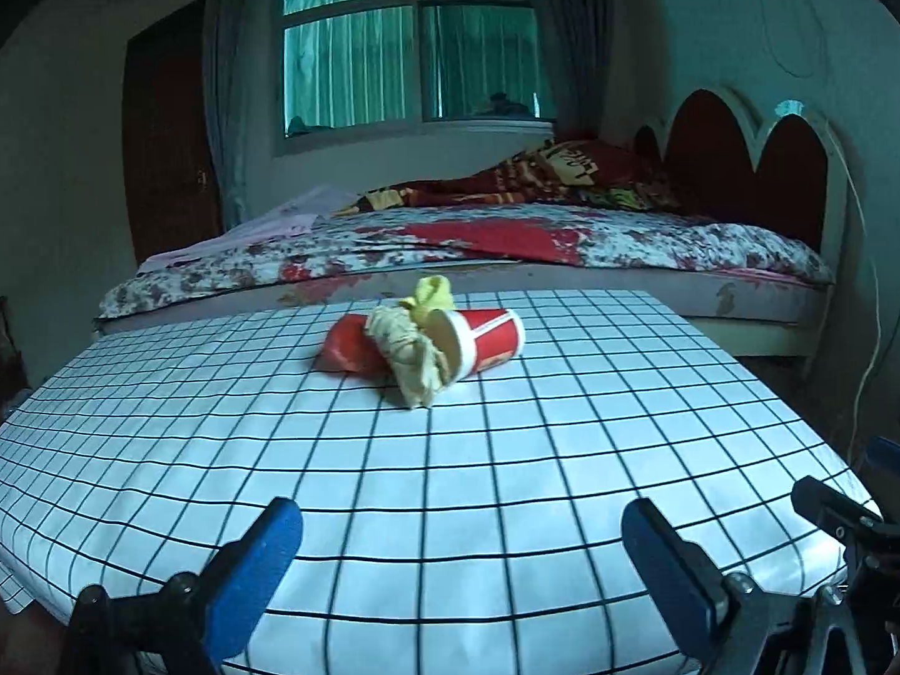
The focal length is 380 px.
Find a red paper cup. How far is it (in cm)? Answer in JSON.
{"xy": [474, 340], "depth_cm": 32.3}
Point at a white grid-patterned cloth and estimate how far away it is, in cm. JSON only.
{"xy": [460, 585], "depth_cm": 17.8}
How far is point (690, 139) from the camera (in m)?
1.11
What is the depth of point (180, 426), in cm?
30.9
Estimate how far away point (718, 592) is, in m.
0.06
